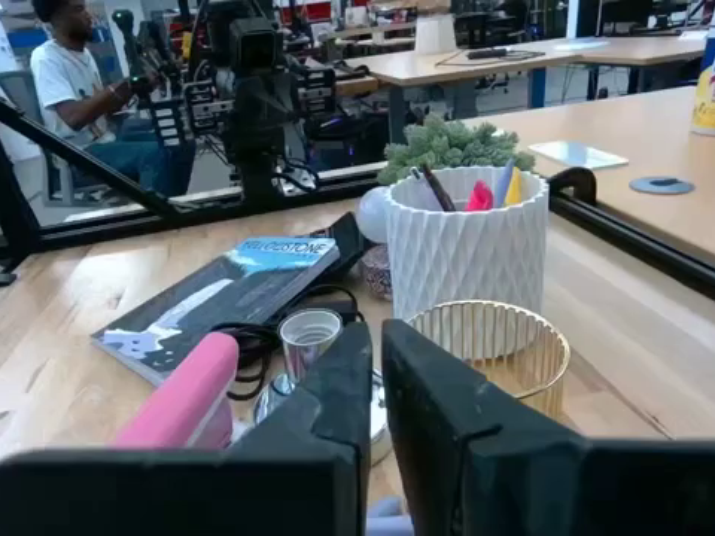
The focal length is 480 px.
Prompt: Looking at this photo, what's the depth of the table at <33, 335>?
Response: around 0.468m

Prompt: Guess how far the surface at <90, 295> is from the lens.
Response: around 0.539m

Prompt: Guess how far the surface at <96, 423> is from the lens.
Response: around 0.343m

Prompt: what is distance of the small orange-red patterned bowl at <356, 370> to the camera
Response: no small orange-red patterned bowl in view

